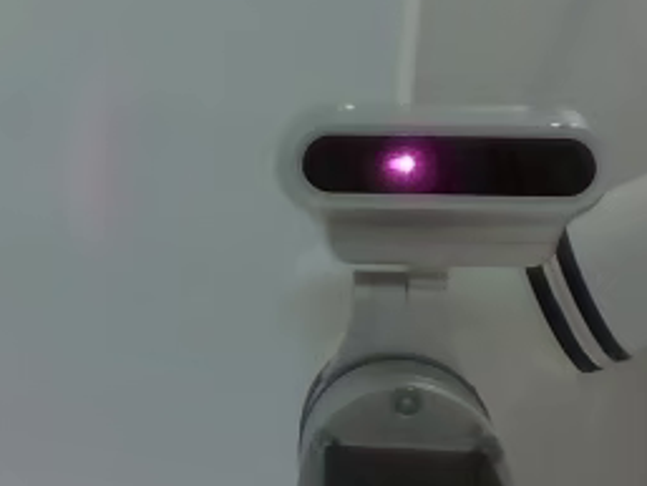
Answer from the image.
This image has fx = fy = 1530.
<question>If I'm looking through this camera, how far away is the spot at pixel x=11, y=220? Report lengths in mm.</question>
<answer>877 millimetres</answer>
<question>For this image, is the spot at pixel x=119, y=26 less than 400 millimetres away from the camera?</question>
<answer>no</answer>
<question>Depth reading at the spot at pixel x=147, y=101? Report lengths in mm.</question>
<answer>865 millimetres</answer>
<question>From the viewpoint of this shot, is the spot at pixel x=23, y=373 under 400 millimetres away?</question>
<answer>no</answer>
